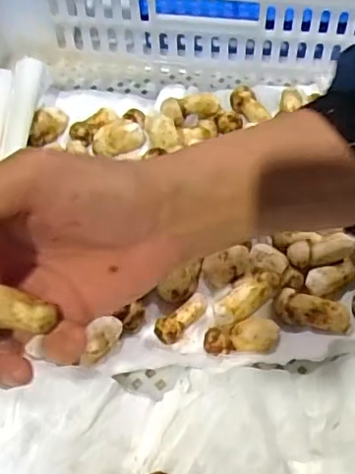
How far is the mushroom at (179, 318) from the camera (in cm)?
38.0
